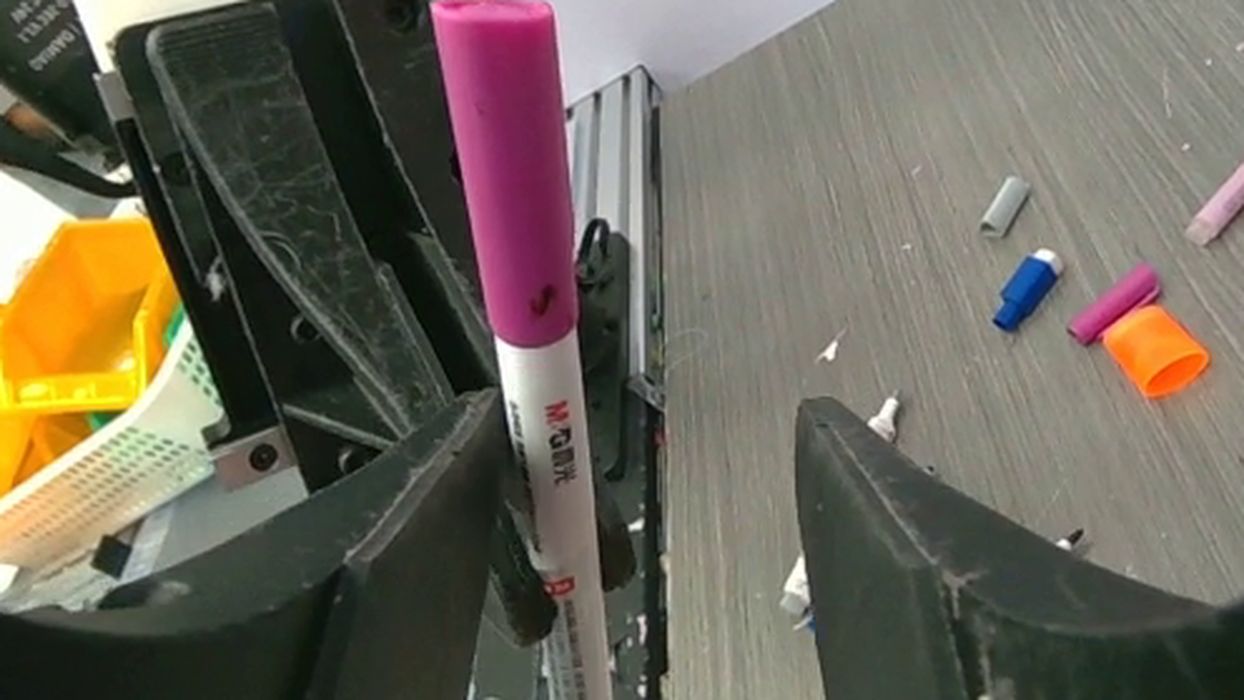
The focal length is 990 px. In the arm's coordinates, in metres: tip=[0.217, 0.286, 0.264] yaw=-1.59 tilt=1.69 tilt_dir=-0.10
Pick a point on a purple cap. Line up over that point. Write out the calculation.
Purple cap: pixel (500, 43)
Going straight down, the gripper lands: below the picture
Error right in the picture ≈ 0.022 m
Error up in the picture ≈ -0.011 m, after correcting for the viewing angle (in raw pixels, the point is above the landing spot)
Picture right, in the arm's axes = (cos(yaw), sin(yaw)) = (cos(-1.59), sin(-1.59)) = (-0.019, -1.000)
Picture up, in the arm's axes = (-sin(yaw), cos(yaw)) = (1.000, -0.019)
Move = error right × picture right + error up × picture up = 0.022 × (-0.019, -1.000) + (-0.011) × (1.000, -0.019) = (-0.011, -0.022) m
New position = tip + move = (0.217, 0.286) + (-0.011, -0.022) = (0.206, 0.264) m
Length of the move = √((-0.011)² + (-0.022)²) = 0.025 m
Lined up already (within 0.02 m)? 0.025 ≥ 0.02, so no
